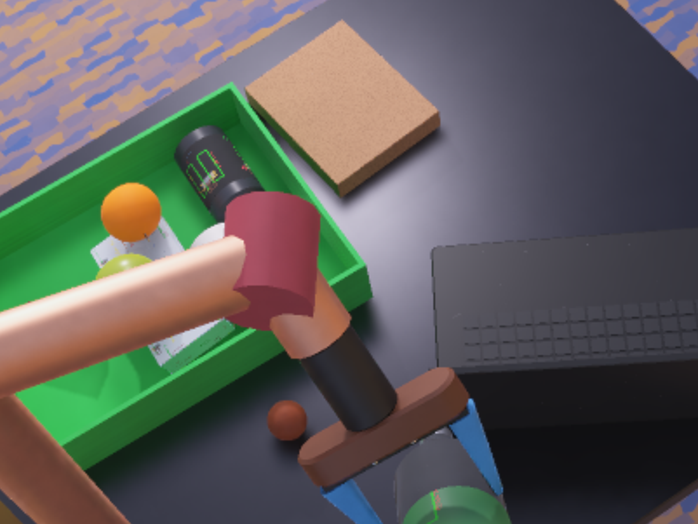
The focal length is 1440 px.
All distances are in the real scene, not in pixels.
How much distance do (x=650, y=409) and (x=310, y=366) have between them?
0.523 meters

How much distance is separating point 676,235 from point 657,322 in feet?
0.361

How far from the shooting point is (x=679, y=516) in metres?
2.113

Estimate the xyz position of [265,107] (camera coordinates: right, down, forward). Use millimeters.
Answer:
(-100, -185, 1718)

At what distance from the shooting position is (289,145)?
1.722 m

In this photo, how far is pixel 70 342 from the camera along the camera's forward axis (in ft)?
3.127

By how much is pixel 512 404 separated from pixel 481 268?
21.7cm

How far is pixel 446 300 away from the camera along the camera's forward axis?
1.584m

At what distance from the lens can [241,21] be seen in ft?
8.729

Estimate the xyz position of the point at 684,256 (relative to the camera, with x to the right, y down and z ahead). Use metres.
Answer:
(0.364, -0.006, 1.577)

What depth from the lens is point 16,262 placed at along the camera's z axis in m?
1.684

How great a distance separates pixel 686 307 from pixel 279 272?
2.219 feet

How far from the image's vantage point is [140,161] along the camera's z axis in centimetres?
169.2

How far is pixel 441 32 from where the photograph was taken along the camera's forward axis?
1.779 m

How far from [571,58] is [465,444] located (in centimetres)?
76.3

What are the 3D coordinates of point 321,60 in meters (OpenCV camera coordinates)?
(-0.034, -0.244, 1.742)

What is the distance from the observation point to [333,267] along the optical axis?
163.1 centimetres
